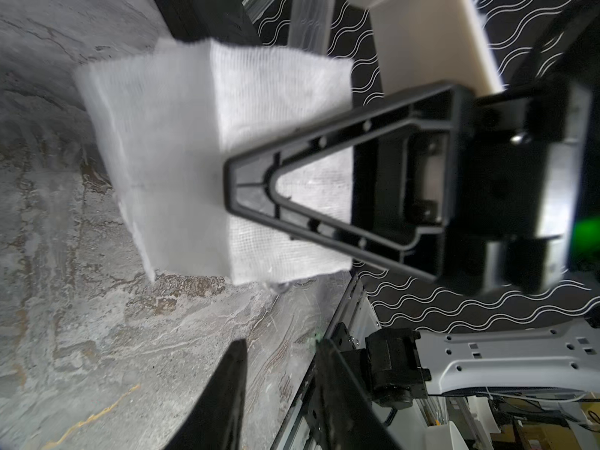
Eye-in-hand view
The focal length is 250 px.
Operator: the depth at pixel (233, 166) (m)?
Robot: 0.069 metres.
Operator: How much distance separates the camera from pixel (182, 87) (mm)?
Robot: 73 millimetres.
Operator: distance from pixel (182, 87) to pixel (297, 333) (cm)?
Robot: 39.6 centimetres.
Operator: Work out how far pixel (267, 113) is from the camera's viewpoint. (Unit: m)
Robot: 0.077 metres.
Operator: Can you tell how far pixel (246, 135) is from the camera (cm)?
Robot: 7.6 centimetres.
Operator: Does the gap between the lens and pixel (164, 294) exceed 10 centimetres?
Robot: Yep.
